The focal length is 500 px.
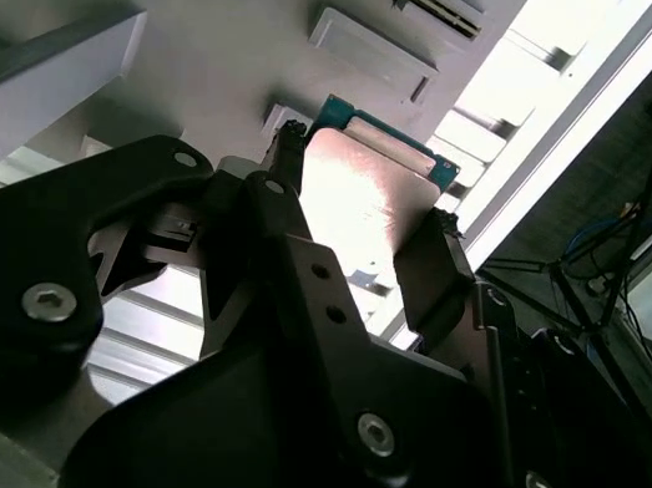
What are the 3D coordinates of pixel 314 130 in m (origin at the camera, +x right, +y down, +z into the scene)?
(-0.003, -0.031, 0.134)

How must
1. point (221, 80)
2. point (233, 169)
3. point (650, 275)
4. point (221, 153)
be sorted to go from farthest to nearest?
1. point (650, 275)
2. point (221, 153)
3. point (221, 80)
4. point (233, 169)

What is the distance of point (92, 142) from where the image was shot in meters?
0.205

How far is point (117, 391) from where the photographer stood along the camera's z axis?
36.7 centimetres

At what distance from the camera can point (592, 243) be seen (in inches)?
45.79

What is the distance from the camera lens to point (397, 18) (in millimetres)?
210

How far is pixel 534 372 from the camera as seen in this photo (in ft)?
0.305

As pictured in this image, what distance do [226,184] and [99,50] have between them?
0.372ft

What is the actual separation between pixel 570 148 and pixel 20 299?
0.843 feet

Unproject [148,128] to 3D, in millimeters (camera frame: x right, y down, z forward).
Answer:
(-87, -57, 241)

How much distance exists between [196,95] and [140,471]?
0.677 feet

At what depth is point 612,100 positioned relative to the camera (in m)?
0.237

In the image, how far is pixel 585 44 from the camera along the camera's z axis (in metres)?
0.223

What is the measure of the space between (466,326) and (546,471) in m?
0.040

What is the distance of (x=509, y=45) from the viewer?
22.3 cm

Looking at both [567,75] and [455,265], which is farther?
[567,75]

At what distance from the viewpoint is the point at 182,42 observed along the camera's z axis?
219 mm

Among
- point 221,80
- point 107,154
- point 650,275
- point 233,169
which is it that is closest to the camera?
point 107,154

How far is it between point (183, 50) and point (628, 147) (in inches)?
46.79

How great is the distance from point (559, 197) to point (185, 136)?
115.8cm

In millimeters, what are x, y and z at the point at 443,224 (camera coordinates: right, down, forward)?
(34, -6, 143)

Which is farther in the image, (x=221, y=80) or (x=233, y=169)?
(x=221, y=80)

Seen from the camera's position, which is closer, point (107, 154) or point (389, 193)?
point (107, 154)
